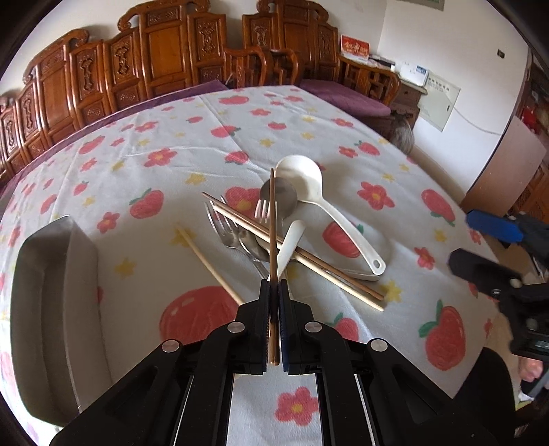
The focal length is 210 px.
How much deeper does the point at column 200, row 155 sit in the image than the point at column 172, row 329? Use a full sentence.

The extra depth of the point at column 200, row 155 over the point at column 172, row 329 is 5.7 inches.

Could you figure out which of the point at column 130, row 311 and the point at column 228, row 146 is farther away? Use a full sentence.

Comparing the point at column 228, row 146 and the point at column 130, row 311, the more distant object is the point at column 228, row 146.

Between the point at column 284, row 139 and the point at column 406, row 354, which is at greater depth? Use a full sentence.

Checking the point at column 284, row 139 against the point at column 406, row 354, the farther from the camera turns out to be the point at column 284, row 139.

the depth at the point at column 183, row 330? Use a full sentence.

Along the camera's viewing axis, the point at column 183, row 330 is 5.9 inches out.

